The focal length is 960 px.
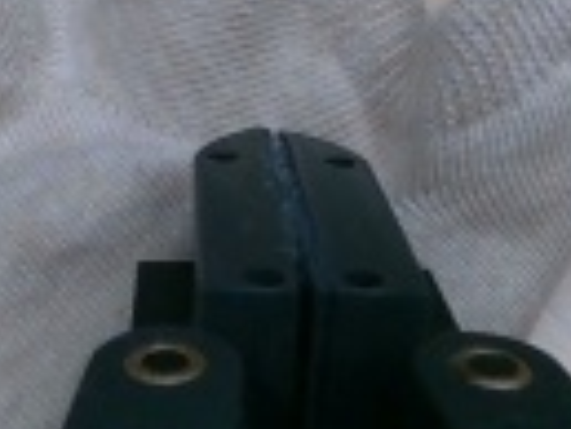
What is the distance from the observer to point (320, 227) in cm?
8.2

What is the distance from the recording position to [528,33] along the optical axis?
94 mm

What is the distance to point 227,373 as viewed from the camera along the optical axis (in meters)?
0.068

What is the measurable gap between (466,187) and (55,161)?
0.135 feet

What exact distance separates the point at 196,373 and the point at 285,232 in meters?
0.018

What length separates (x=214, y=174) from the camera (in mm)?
89

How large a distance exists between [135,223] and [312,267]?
0.022 m

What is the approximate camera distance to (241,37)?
3.98 inches

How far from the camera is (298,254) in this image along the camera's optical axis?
81 mm

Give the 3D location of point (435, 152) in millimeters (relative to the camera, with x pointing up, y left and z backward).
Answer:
(6, -15, -97)

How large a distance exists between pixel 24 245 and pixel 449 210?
0.042 m

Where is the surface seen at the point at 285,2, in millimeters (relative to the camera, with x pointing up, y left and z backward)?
(22, 0, -101)

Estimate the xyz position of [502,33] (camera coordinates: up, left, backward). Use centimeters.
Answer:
(1.8, -2.1, -9.5)

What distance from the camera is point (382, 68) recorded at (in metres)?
0.102

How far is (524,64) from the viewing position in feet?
0.311

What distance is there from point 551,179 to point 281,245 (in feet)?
0.106

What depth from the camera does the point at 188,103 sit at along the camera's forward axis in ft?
0.331
